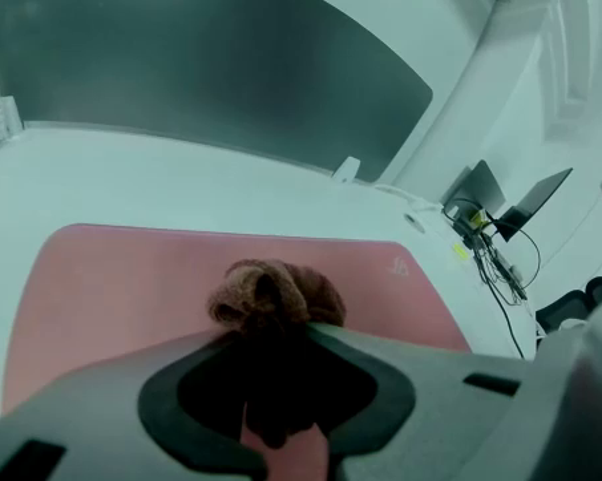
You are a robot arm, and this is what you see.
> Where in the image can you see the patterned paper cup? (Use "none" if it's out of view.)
none
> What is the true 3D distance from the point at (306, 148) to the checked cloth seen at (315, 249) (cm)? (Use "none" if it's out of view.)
none
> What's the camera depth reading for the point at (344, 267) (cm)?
Relative to the camera, the point at (344, 267) sits at a depth of 22.1 centimetres.
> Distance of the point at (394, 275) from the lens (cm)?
In this image, the depth of the point at (394, 275) is roughly 25.5 centimetres.
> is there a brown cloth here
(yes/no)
Yes
